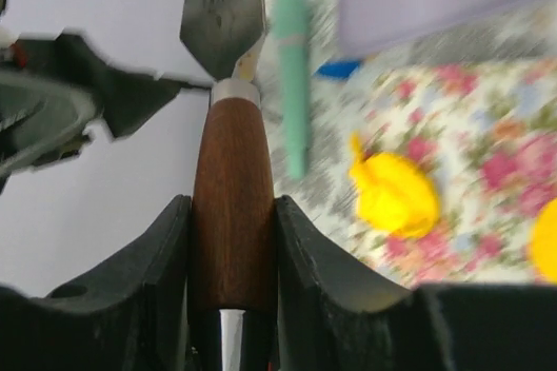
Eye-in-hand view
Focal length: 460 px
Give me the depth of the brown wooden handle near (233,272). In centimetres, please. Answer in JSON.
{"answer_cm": 11.1}

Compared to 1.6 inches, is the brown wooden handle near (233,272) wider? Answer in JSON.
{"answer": false}

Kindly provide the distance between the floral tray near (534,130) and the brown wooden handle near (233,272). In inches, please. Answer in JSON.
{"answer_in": 12.2}

